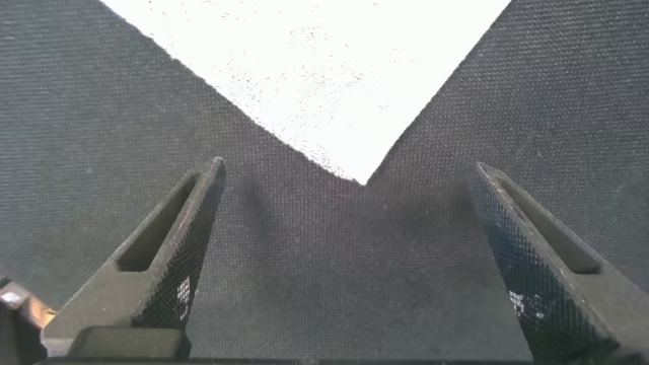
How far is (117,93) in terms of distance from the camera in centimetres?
14.1

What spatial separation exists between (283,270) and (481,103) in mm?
121

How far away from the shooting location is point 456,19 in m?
0.128

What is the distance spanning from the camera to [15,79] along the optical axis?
0.139 metres

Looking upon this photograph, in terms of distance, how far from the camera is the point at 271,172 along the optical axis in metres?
0.152

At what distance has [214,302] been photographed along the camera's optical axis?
0.175 m

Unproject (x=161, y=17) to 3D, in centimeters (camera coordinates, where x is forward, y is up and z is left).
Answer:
(12.9, 6.6, 6.3)

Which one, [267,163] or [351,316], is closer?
[267,163]

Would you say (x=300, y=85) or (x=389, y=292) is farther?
(x=389, y=292)

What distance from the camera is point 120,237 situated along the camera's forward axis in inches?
6.48

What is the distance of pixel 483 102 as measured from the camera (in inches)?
5.54

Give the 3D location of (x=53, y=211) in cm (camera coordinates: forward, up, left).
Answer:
(16.0, -1.2, 13.2)

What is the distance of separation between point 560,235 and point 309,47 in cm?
10.7

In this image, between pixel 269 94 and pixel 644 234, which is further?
pixel 644 234

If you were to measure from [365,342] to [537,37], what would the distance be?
16.8 cm

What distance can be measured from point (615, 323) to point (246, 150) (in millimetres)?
132

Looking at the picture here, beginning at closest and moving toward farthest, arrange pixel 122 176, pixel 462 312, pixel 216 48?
pixel 216 48
pixel 122 176
pixel 462 312

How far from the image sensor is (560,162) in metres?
0.149

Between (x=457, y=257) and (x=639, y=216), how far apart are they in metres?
0.088

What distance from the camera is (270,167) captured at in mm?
151

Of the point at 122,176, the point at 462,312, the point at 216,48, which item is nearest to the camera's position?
the point at 216,48

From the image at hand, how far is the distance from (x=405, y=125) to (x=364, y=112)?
1.8 centimetres

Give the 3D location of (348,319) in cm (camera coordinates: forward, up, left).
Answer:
(17.7, -7.2, -1.4)
